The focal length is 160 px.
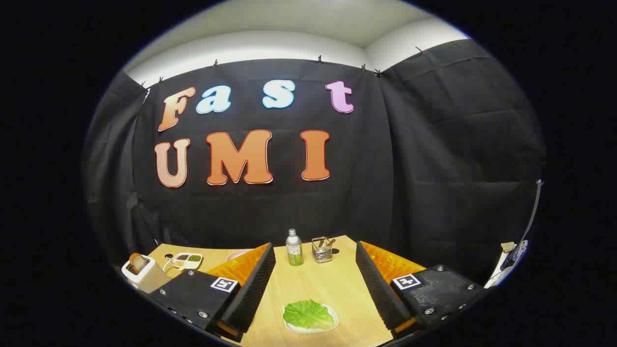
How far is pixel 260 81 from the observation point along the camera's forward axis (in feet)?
2.588

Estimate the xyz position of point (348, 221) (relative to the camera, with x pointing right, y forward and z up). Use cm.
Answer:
(23.7, 90.5, -33.0)

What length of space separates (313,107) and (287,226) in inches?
30.40

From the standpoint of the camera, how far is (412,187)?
2.560 ft

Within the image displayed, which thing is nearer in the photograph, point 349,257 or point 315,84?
point 349,257

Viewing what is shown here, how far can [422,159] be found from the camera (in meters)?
0.731

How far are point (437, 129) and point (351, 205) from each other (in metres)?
0.718

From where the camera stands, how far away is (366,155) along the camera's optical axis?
35.31 inches

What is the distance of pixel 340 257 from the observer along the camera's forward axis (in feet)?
2.007

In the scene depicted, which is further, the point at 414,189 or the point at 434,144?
the point at 414,189

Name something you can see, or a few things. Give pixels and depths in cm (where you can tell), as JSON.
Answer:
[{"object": "wire caddy", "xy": [322, 249]}, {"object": "small white tray", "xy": [310, 331]}, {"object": "divided dish", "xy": [187, 260]}, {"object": "table", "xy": [335, 285], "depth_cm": 41.1}, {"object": "bottle", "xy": [294, 247], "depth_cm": 55.3}, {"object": "pale plate", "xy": [238, 254]}]

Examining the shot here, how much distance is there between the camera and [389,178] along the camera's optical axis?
89.5 centimetres

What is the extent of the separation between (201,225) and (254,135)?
66.6 cm

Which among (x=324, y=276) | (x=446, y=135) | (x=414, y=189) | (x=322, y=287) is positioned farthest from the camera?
(x=414, y=189)

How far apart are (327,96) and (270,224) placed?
0.901 meters

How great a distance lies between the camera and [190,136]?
72.0 cm

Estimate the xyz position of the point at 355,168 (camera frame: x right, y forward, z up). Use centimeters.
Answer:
(26.8, 90.0, 3.7)

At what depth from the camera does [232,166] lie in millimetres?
773
